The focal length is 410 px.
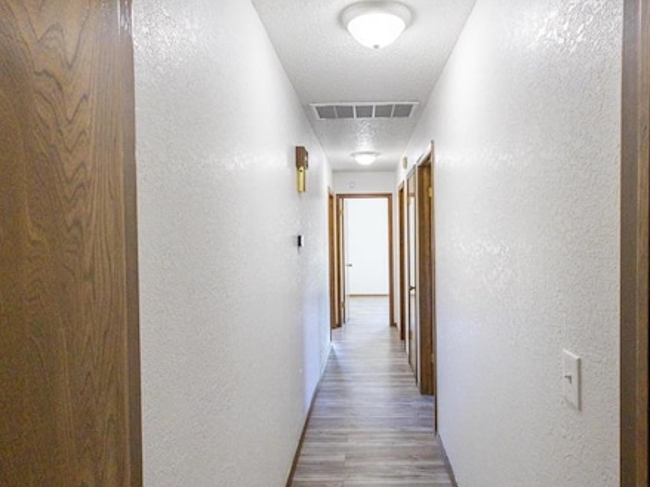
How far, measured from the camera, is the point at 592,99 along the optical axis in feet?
2.70

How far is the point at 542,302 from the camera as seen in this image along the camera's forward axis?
1.08m

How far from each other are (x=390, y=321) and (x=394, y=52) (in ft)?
15.7

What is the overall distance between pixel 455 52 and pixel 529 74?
1.09 metres

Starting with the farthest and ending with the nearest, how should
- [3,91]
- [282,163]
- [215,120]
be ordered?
[282,163] → [215,120] → [3,91]

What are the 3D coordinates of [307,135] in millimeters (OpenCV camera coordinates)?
(-135, -920, 3466)

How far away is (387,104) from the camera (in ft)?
10.2

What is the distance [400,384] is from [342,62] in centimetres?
288

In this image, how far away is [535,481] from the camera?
115 cm

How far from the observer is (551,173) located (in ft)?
3.34

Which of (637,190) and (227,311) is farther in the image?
(227,311)

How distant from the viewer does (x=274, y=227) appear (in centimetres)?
214

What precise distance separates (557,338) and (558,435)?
0.83ft

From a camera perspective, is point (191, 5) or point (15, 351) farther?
point (191, 5)

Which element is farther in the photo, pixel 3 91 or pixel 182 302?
pixel 182 302

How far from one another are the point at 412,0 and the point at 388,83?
0.99 meters

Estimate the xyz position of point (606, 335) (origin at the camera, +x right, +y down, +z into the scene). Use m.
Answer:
(0.58, 0.19, 0.78)

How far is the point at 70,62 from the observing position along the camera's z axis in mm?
632

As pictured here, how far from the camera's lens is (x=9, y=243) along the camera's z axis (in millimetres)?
613

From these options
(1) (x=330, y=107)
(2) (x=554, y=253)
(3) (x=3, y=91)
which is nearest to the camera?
(3) (x=3, y=91)

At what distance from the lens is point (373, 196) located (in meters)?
6.42

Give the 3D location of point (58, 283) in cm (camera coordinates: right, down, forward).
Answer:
(-39, 6, 63)

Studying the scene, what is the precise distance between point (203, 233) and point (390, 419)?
8.34 feet
